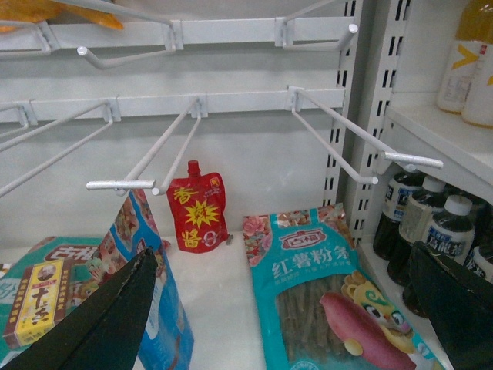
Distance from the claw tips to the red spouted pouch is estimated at 44 centimetres.
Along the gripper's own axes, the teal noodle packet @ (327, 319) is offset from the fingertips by 9 centimetres right, 26 centimetres down and 18 centimetres forward.
